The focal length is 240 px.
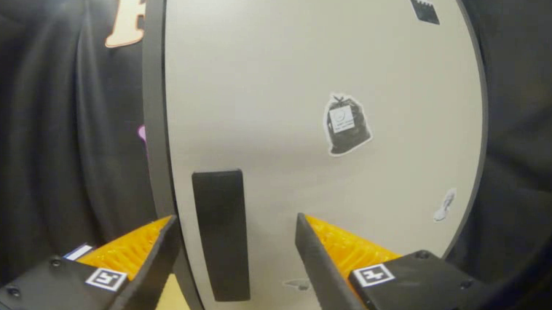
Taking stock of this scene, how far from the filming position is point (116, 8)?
641mm

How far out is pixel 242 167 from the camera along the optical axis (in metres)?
0.162

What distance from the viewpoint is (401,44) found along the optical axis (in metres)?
0.160

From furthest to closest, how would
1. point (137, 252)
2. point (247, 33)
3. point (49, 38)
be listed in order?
point (49, 38)
point (247, 33)
point (137, 252)

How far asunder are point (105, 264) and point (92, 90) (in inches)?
34.32

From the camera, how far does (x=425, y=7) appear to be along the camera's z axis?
0.519 feet

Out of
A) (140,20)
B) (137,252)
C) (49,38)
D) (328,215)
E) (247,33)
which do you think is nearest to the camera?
(137,252)

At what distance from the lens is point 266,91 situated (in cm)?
15.4

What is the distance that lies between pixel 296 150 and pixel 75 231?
2.756 feet

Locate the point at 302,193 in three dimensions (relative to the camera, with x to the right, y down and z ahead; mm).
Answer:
(20, 32, 171)

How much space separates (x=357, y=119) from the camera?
0.545 feet

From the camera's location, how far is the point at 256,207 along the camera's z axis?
169mm

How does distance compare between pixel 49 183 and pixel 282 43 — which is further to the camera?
pixel 49 183

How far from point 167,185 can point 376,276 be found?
5.78 inches

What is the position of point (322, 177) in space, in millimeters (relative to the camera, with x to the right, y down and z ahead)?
(34, 19, 171)

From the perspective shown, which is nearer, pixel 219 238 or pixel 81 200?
pixel 219 238

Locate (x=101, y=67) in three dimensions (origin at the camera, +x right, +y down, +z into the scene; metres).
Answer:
(-0.643, -0.357, 0.653)

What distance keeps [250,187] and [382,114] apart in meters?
0.116

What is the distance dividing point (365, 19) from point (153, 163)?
8.20 inches

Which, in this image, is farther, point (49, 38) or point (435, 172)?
point (49, 38)

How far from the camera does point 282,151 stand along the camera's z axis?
0.536 feet

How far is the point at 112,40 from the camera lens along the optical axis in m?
0.653

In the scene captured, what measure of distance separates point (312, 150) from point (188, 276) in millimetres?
157
